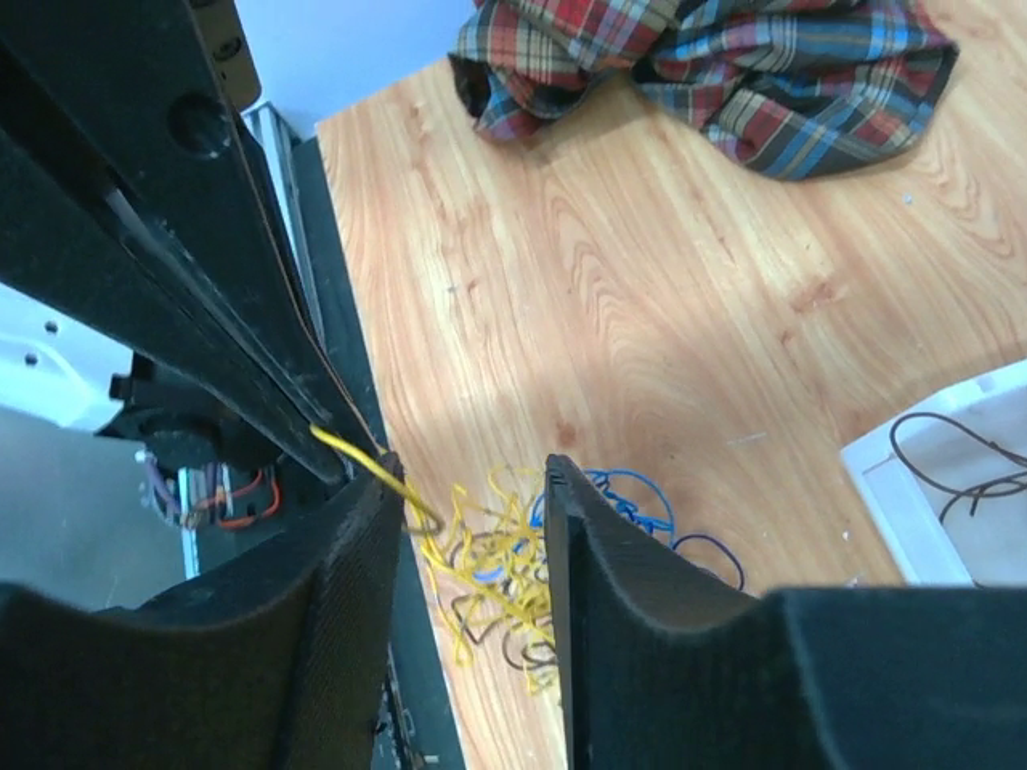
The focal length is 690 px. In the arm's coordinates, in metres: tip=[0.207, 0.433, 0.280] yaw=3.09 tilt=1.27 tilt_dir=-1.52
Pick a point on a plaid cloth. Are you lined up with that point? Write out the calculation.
Plaid cloth: pixel (806, 79)
Spot straight below the gripper: (634, 587)
Offset right in the picture ~ 0.132 m
Offset up in the picture ~ 0.300 m
Picture right, in the arm's axes = (cos(yaw), sin(yaw)) = (cos(3.09), sin(3.09)) = (-0.999, 0.052)
Picture up, in the arm's axes = (-sin(yaw), cos(yaw)) = (-0.052, -0.999)
Move = offset right * picture right + offset up * picture up = 0.132 * (-0.999, 0.052) + 0.300 * (-0.052, -0.999) = (-0.147, -0.293) m
Target = tip + move = (0.207, 0.433) + (-0.147, -0.293) = (0.060, 0.140) m
Length of the move = sqrt((-0.147)**2 + (-0.293)**2) = 0.328 m
Lined up (within 0.02 m)? 0.328 >= 0.02, so no
